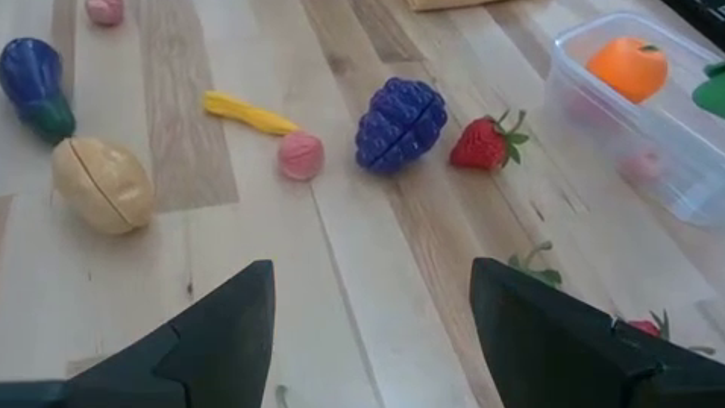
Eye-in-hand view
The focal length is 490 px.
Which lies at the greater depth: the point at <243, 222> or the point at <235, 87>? The point at <235, 87>
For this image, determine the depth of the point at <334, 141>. 12.8in
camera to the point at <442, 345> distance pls 10.0in
